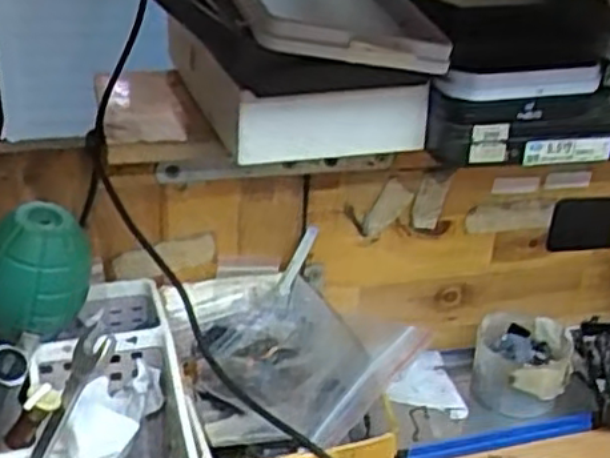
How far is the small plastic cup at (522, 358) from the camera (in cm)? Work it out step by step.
Edges: (520, 314), (520, 418)
True size ≈ 7.5 cm
Apparent size = 418 - 314 = 104 px
Focal length ≈ 850 px
Depth = focal length · true size / apparent size = 850 · 7.5 / 104 = 61.3 cm
